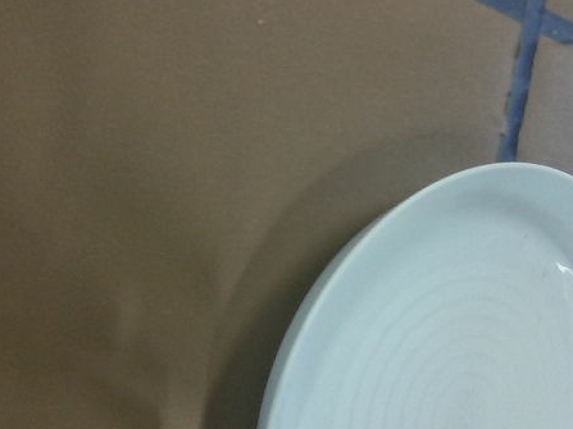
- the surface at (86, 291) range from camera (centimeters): 15.4
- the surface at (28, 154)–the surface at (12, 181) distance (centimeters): 0.8
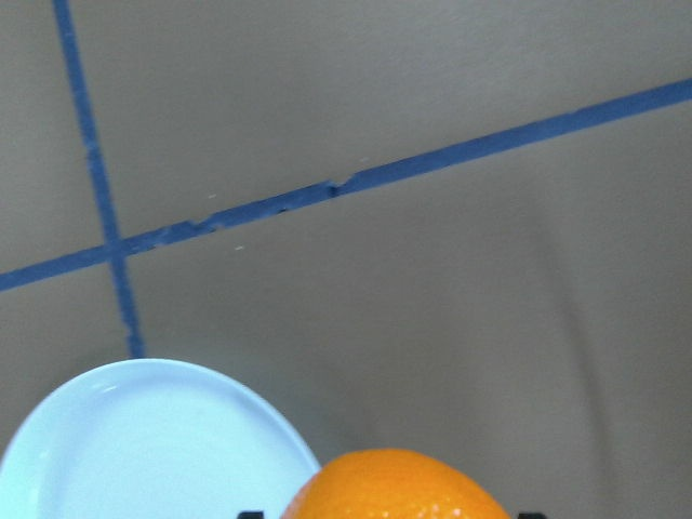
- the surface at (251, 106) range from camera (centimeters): 26.9
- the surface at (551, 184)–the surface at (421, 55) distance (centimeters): 9.2
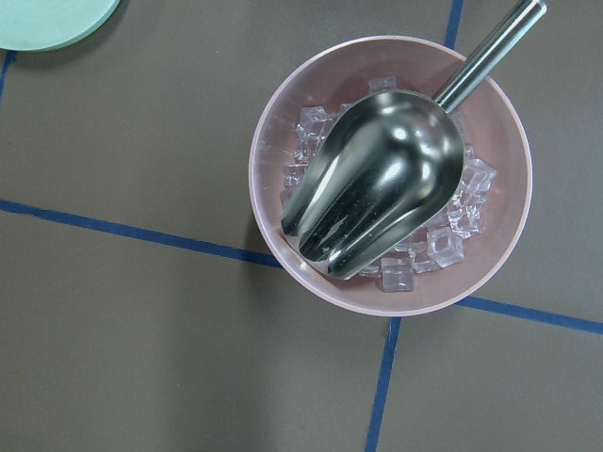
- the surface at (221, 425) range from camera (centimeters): 38.8
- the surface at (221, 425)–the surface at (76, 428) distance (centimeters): 13.0
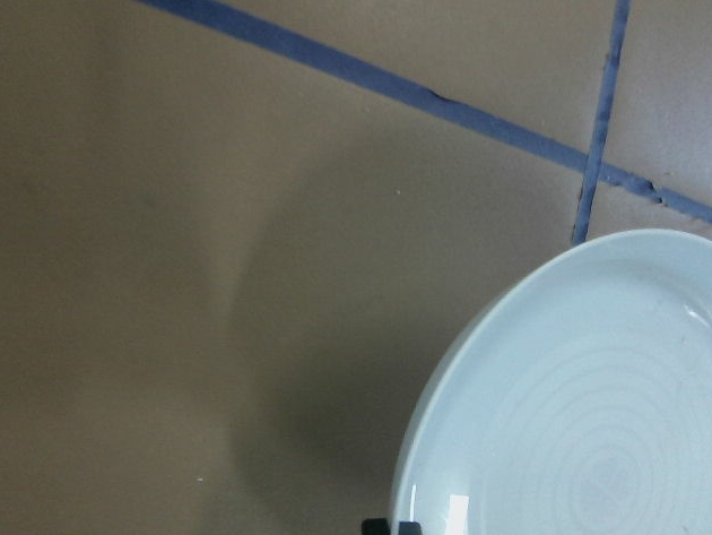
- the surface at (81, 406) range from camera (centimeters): 16.6
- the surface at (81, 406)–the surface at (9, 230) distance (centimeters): 5.8
